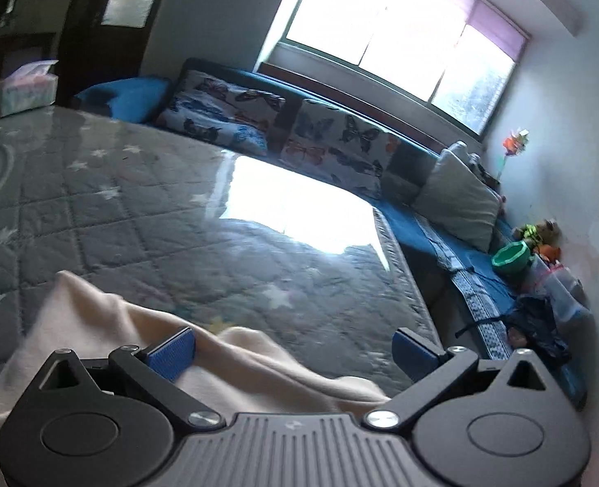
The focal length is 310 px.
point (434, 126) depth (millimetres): 2317
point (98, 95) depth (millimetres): 954
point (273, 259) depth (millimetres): 266
